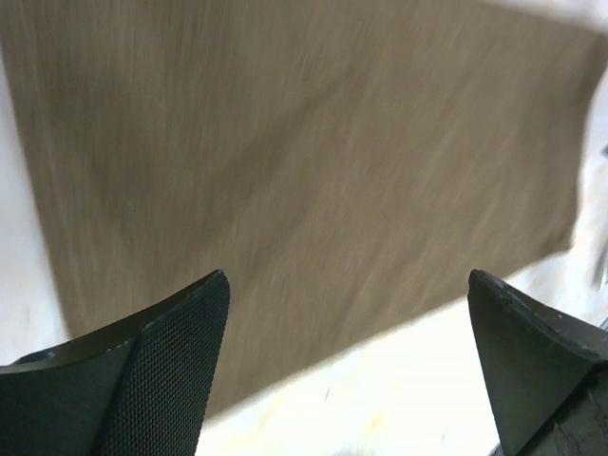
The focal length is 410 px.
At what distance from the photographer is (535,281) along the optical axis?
1.375ft

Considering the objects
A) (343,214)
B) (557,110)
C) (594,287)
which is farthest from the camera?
(594,287)

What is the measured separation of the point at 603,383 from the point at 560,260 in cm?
45.2

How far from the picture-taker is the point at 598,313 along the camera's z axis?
54.9 centimetres

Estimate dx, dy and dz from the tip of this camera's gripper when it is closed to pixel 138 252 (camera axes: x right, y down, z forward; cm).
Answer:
(-9.1, -0.8, 4.8)

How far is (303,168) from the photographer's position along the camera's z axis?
0.770ft

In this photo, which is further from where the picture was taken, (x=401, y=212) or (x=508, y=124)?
(x=508, y=124)

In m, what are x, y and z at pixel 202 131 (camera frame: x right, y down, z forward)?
(-0.047, -0.046, 0.201)

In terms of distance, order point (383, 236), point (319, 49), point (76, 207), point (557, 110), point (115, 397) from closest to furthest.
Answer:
point (115, 397)
point (76, 207)
point (319, 49)
point (383, 236)
point (557, 110)

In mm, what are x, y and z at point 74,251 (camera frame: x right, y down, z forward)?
(-95, 10, 182)

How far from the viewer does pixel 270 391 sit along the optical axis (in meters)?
0.25

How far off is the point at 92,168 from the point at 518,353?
173 mm

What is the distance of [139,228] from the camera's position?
0.19 meters

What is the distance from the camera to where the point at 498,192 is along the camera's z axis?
1.139 ft

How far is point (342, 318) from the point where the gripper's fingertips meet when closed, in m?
0.13

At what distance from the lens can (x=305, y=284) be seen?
0.825 feet

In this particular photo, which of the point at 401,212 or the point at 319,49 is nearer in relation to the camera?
the point at 319,49

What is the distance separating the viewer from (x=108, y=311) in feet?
0.64

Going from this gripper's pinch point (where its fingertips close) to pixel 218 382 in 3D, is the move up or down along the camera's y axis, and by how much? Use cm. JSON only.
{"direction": "down", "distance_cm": 6.6}

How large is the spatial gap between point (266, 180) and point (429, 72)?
14.3cm

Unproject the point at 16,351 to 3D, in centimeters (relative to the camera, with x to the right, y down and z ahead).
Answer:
(-11.6, 5.0, 17.9)

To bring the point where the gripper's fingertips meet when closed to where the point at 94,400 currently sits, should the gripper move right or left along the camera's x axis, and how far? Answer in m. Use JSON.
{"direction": "left", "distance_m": 0.053}

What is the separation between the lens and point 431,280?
31.9 cm

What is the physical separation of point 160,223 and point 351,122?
12.3cm

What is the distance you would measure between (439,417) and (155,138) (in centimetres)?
33.6

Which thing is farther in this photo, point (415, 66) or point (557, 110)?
point (557, 110)

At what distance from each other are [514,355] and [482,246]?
0.27 metres
